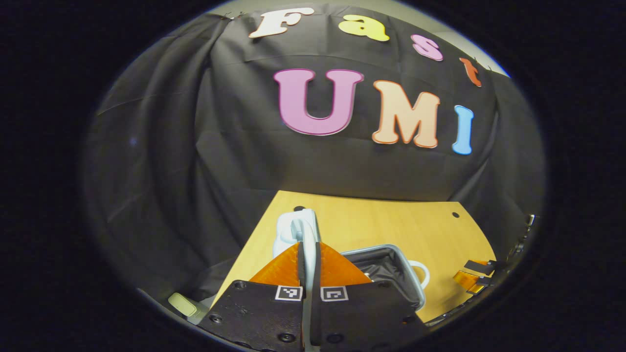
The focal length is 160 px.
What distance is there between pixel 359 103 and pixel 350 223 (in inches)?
20.23

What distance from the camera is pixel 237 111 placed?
1.775 ft

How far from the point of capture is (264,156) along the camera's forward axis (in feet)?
2.184

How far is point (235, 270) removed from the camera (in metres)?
0.346

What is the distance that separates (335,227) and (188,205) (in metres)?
0.675

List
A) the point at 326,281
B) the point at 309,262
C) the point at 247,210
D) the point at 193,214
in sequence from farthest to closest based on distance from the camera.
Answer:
the point at 247,210 → the point at 193,214 → the point at 309,262 → the point at 326,281

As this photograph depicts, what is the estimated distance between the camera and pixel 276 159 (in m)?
0.669

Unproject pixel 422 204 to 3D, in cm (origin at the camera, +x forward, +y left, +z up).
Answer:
(67.0, -57.8, -14.7)

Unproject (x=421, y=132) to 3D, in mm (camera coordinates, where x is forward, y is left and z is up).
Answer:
(516, -458, 224)

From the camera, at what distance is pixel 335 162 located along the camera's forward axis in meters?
0.642

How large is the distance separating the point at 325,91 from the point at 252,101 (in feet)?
0.947

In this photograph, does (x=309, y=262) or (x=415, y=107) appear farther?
(x=415, y=107)

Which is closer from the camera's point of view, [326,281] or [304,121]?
[326,281]

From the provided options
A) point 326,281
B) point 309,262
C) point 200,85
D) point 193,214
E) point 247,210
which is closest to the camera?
point 326,281

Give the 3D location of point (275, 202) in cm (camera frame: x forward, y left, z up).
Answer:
(68.3, 16.9, -11.8)

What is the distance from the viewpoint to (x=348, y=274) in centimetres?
8.3

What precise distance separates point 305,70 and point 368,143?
402mm

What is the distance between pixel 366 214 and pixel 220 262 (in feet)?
3.114

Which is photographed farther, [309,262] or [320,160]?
[320,160]

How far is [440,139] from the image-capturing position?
510 mm

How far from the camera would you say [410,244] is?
17.75 inches

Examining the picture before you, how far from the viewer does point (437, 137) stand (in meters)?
0.511

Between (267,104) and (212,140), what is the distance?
32.3 centimetres
